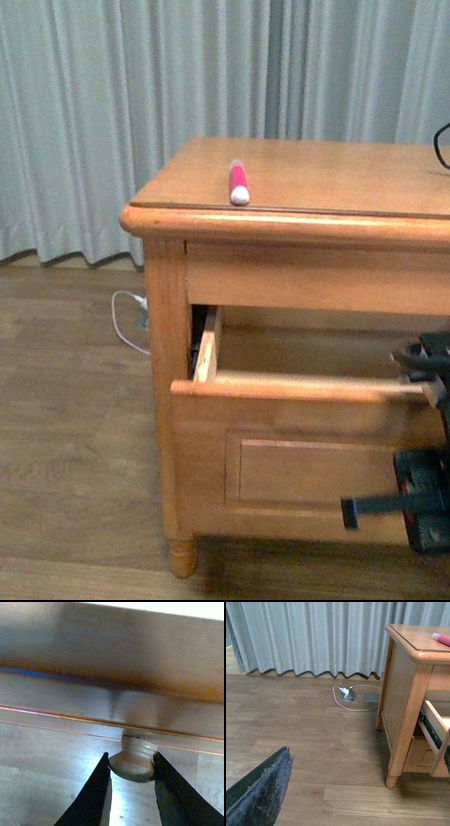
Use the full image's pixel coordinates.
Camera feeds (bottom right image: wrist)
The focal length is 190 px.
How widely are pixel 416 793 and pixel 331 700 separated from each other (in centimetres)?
77.7

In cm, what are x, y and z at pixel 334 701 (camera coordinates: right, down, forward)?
(-2.2, -8.2, 124.4)

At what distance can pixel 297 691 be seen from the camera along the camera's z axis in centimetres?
136.0

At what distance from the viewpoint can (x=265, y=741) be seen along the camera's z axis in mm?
915

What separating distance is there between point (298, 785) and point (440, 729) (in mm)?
542

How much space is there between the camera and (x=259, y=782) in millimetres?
72

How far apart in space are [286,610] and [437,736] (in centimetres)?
134.7

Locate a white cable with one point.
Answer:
(344, 690)

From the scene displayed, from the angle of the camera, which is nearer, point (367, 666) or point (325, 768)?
point (325, 768)

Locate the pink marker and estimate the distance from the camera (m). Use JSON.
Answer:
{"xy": [449, 641], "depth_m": 0.408}

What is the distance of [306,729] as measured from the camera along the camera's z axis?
99.1 cm

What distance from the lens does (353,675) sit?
5.313ft

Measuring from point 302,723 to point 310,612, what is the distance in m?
0.82

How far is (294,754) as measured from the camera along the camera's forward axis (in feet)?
2.77

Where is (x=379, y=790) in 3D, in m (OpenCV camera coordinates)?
(0.155, 0.285, 0.677)

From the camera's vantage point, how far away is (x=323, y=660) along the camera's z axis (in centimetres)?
153.1

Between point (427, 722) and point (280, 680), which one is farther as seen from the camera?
point (280, 680)

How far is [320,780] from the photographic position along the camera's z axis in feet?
2.37

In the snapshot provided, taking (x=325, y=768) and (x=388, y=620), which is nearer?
(x=325, y=768)
